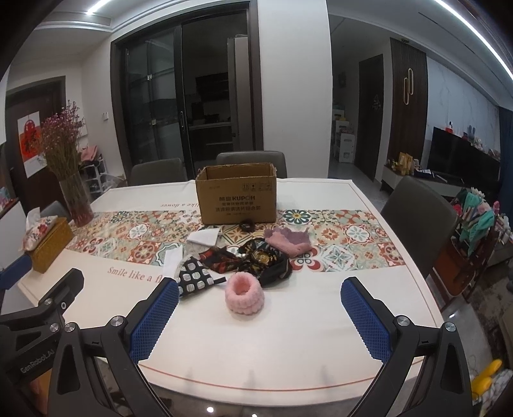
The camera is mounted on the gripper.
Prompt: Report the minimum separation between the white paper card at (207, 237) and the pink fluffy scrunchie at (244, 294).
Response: 157 millimeters

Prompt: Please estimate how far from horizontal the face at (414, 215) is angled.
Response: 63°

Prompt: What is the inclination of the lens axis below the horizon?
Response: 29°

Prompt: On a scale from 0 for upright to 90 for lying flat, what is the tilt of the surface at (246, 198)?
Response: 2°

